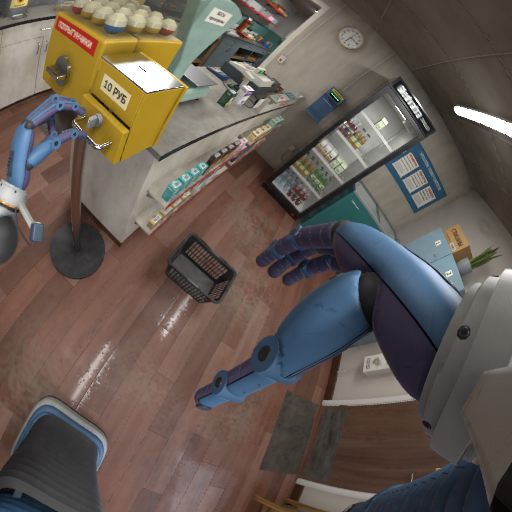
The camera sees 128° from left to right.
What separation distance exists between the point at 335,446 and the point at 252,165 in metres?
3.15

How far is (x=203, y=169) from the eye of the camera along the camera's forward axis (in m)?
1.12

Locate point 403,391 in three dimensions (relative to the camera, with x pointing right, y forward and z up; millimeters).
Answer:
(1210, 1371, -1112)

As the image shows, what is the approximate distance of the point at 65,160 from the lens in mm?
1199

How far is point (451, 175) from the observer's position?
2.03m

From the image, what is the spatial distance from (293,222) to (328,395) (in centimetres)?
200.8

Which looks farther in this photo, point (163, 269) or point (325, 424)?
point (325, 424)

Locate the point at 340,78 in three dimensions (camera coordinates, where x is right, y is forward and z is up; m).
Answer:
(0.951, 1.906, 1.997)

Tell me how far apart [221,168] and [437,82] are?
6.889ft

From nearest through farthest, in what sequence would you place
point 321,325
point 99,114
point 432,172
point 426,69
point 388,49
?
point 321,325 < point 99,114 < point 426,69 < point 388,49 < point 432,172

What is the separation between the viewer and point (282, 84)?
2.19m

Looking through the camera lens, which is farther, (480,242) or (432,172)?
(432,172)

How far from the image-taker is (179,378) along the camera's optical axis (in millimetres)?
1239

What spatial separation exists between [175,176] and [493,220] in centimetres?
303.9

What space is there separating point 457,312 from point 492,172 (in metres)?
2.41

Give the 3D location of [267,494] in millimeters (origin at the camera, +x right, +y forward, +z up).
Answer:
(92, 1116, -1915)

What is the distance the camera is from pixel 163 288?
1426 millimetres

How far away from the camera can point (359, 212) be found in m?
2.27

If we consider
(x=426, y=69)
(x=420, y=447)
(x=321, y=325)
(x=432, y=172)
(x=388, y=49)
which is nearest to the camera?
(x=321, y=325)

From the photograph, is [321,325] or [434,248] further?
[434,248]

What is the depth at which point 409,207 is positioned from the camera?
8.451 feet

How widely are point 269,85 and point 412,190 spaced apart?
2.17 m

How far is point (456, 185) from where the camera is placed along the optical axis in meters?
2.06
